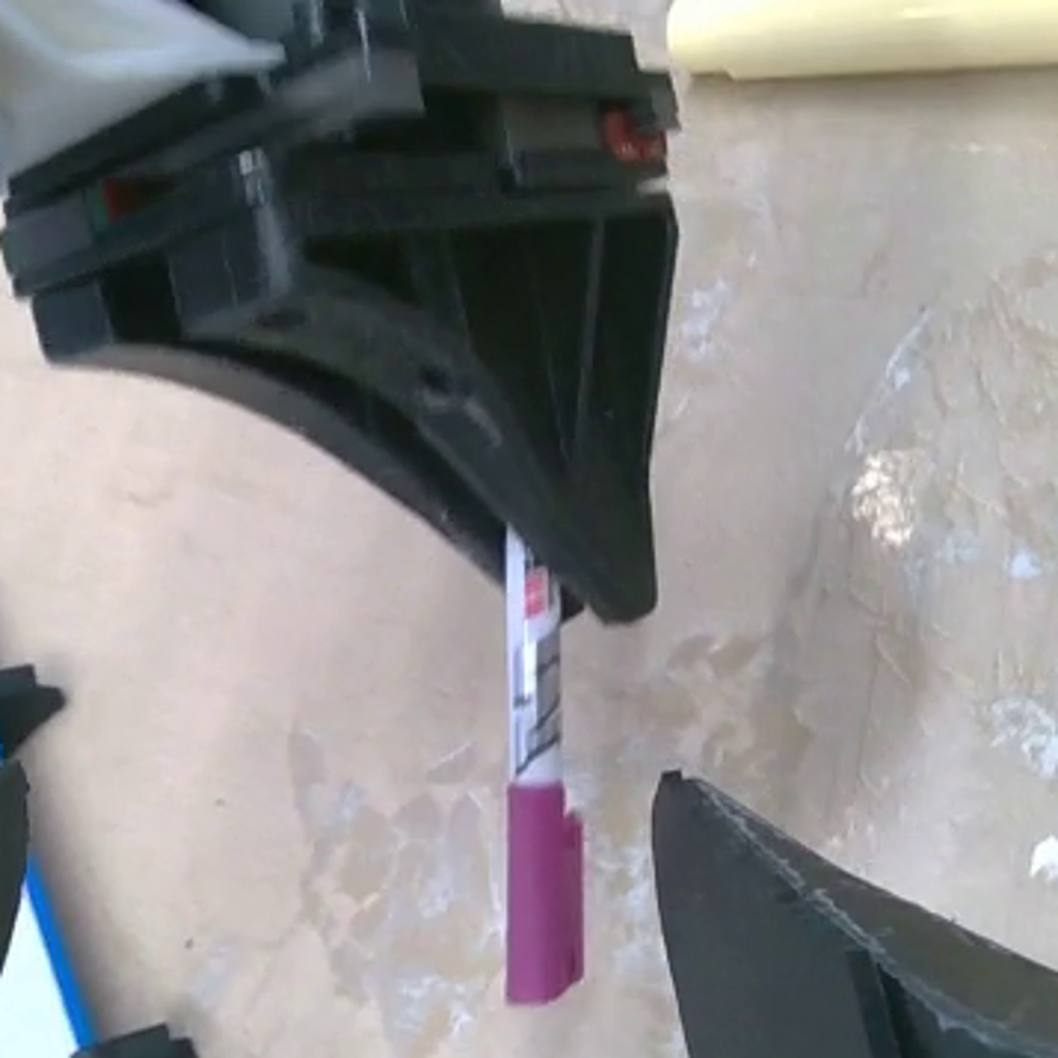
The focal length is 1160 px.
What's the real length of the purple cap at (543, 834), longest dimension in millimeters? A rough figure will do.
39 mm end to end.
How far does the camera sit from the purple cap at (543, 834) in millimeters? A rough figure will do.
Around 214 mm.
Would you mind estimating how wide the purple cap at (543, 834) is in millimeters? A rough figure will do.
I'd say 14 mm.
